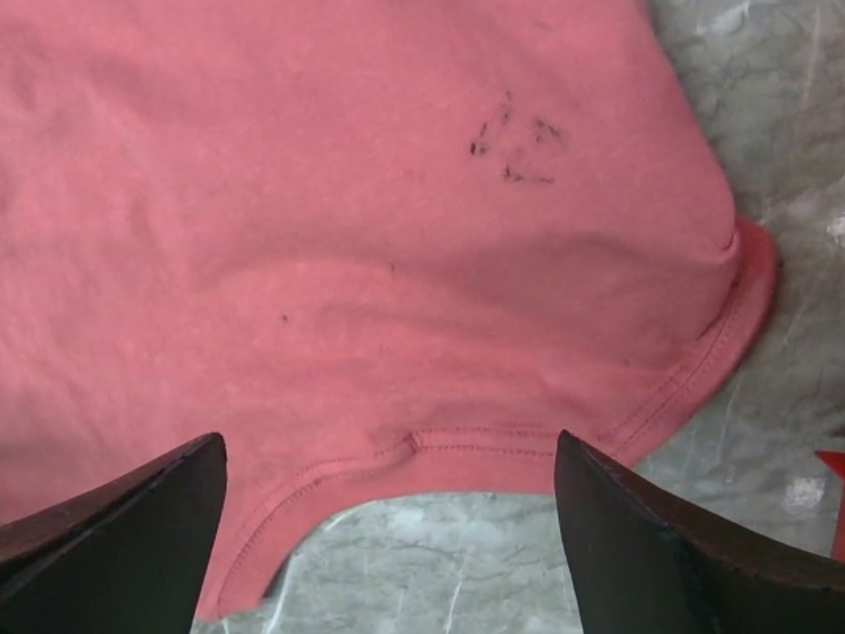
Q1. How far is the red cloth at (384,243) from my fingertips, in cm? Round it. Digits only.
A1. 10

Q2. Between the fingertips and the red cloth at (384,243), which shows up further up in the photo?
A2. the red cloth at (384,243)

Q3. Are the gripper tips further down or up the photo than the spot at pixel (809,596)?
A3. up

